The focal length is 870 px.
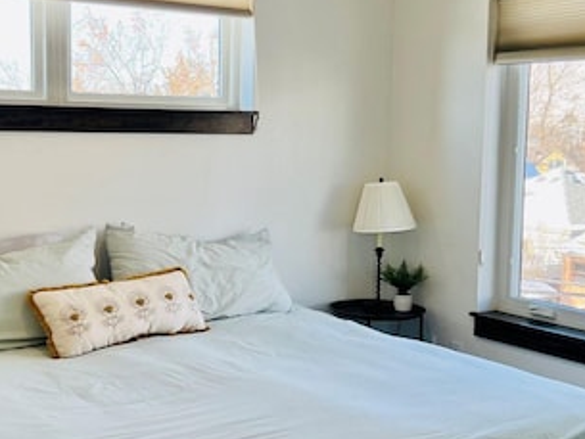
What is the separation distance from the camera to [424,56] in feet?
13.6

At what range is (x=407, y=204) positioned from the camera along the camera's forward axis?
166 inches

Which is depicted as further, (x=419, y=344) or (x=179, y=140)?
(x=179, y=140)

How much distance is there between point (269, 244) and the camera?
3834 mm

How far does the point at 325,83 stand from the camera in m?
4.11

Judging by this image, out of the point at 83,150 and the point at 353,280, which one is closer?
the point at 83,150

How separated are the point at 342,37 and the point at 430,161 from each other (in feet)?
2.37

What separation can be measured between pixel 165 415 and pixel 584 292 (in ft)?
6.71

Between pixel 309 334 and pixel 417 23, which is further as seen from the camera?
pixel 417 23

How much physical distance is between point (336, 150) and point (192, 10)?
99cm

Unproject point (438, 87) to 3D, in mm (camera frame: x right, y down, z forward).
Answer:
(670, -613, 4090)

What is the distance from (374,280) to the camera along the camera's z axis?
14.3ft

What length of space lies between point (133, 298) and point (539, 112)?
1.93 meters

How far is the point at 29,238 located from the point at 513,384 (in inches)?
72.0

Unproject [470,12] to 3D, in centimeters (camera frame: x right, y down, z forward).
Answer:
(78, -92, 391)

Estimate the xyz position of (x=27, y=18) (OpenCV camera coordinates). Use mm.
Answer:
(-1051, -800, 3382)

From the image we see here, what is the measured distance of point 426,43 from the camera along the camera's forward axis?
413 centimetres

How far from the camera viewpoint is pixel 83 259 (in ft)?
10.5

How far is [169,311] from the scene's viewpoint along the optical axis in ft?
10.3

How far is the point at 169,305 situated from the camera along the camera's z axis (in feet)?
10.3

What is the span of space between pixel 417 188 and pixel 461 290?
21.3 inches
